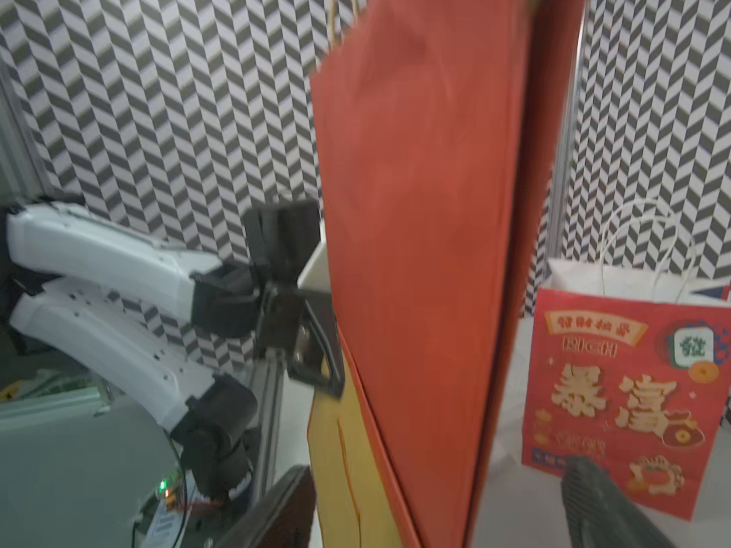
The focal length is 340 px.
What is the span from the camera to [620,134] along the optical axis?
1.926ft

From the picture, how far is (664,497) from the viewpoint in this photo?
0.356 meters

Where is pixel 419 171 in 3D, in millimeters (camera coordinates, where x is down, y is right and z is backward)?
(-25, 15, -88)

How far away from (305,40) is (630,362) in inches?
26.95

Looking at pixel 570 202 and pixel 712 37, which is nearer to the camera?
pixel 712 37

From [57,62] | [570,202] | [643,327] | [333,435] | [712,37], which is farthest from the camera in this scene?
[570,202]

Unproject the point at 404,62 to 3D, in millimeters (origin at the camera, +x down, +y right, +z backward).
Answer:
(-53, 11, -92)

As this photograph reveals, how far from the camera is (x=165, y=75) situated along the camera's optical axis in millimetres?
614

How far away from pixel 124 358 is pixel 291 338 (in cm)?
24.1

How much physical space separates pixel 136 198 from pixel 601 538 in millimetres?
767

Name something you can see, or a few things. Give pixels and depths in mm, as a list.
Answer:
- printed bag (630, 394): 344 mm

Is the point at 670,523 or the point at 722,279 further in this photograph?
the point at 722,279

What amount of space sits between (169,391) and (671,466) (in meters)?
0.585

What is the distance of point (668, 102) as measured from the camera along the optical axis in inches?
19.46

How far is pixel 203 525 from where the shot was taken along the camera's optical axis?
433mm

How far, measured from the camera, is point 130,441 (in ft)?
1.960

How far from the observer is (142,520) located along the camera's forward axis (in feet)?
1.525

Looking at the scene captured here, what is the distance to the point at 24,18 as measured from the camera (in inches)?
22.59
